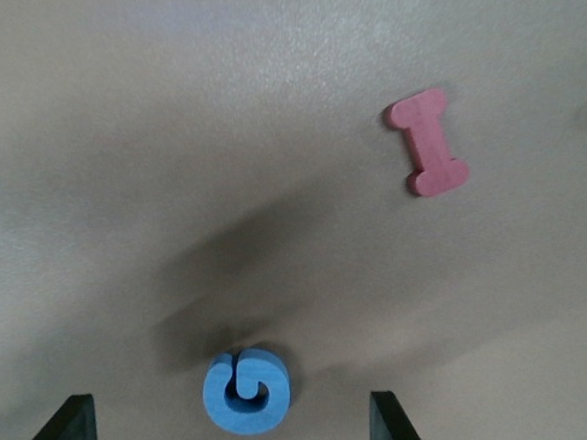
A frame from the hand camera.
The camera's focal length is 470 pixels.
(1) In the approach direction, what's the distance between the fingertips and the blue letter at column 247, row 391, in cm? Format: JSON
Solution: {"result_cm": 0.6}
